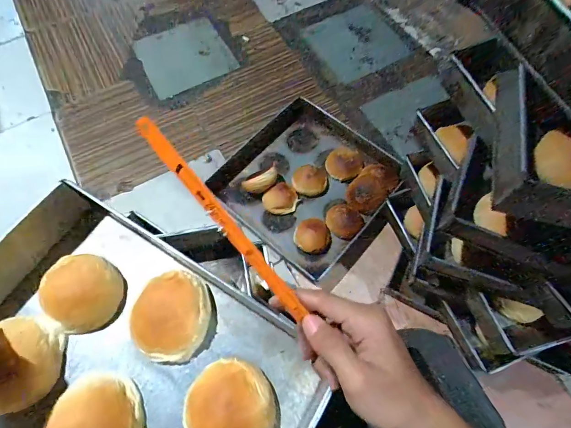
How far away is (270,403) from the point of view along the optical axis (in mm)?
383

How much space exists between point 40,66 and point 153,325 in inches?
50.94

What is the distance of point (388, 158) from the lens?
3.209 feet

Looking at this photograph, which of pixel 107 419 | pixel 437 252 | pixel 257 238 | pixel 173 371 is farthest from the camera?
pixel 257 238

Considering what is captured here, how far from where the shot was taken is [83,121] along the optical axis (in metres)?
1.126

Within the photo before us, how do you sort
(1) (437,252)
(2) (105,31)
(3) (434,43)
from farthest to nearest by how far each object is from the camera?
(2) (105,31)
(3) (434,43)
(1) (437,252)

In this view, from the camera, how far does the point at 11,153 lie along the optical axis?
103.9 cm

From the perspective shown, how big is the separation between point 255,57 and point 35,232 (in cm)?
101.9

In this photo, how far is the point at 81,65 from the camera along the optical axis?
1.235 metres

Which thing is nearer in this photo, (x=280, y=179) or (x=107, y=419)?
(x=107, y=419)

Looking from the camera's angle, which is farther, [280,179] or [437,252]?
[280,179]

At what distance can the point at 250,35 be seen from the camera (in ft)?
4.170

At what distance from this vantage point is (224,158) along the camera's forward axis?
103.0 centimetres

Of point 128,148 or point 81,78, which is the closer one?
point 128,148

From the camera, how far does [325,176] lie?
99.5 cm

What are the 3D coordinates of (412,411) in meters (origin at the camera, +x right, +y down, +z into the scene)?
(0.089, 0.139, 0.243)

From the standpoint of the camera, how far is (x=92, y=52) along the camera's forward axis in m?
1.255

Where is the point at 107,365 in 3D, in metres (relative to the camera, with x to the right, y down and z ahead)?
(-0.219, 0.186, 0.427)

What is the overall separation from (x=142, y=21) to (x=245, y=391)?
1381 millimetres

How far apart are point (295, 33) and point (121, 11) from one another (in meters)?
0.674

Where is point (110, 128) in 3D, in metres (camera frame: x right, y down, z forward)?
(-0.558, -0.273, 1.105)

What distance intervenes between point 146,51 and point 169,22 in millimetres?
145

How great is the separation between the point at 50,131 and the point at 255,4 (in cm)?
87.7
